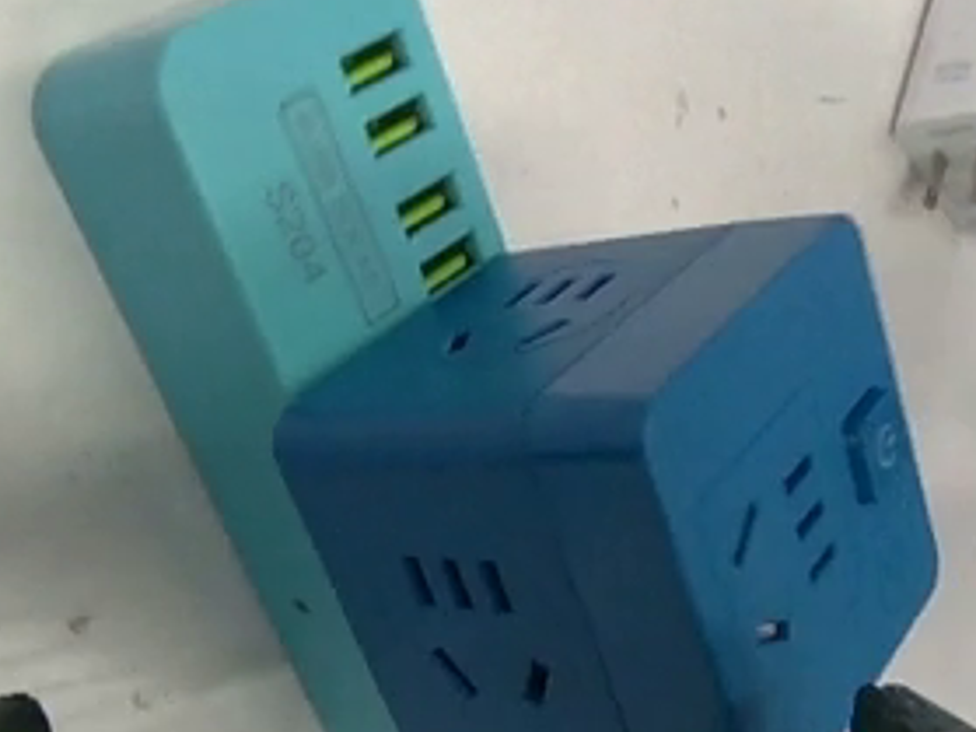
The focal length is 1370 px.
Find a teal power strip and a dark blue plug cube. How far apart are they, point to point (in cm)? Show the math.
Teal power strip: pixel (267, 169), depth ≈ 18.0 cm
Dark blue plug cube: pixel (610, 495), depth ≈ 14.5 cm
Gap in the image plane ≈ 6.1 cm
Depth gap = 18.0 - 14.5 = 3.5 cm
Distance = sqrt(gap in the image plane^2 + depth gap^2) = sqrt(6.1^2 + 3.5^2) = 7.0 cm
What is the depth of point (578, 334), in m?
0.166
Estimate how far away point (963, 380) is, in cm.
39.8
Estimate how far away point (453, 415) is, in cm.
15.8
